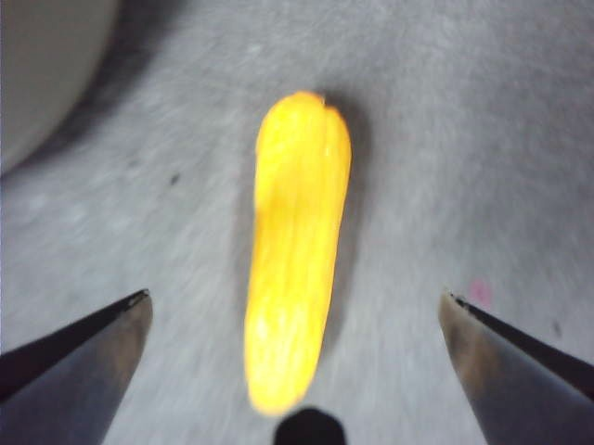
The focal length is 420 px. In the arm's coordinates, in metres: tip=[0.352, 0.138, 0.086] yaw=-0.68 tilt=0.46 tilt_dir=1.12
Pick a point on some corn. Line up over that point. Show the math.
Corn: pixel (293, 246)
Going straight down, the gripper lands at: (313, 290)
Gap right in the picture ≈ -0.009 m
Gap up in the picture ≈ 0.019 m
Picture right, in the arm's axes = (cos(yaw), sin(yaw)) = (cos(-0.68), sin(-0.68)) = (0.778, -0.629)
Picture up, in the arm's axes = (-sin(yaw), cos(yaw)) = (0.629, 0.778)
Move = gap right × picture right + gap up × picture up = -0.009 × (0.778, -0.629) + 0.019 × (0.629, 0.778) = (0.005, 0.020) m
New position = tip + move = (0.352, 0.138) + (0.005, 0.020) = (0.357, 0.158) m
Distance to move = √(0.005² + 0.020²) = 0.021 m
Lined up before moving (within 0.02 m)? 0.021 ≥ 0.02, so no
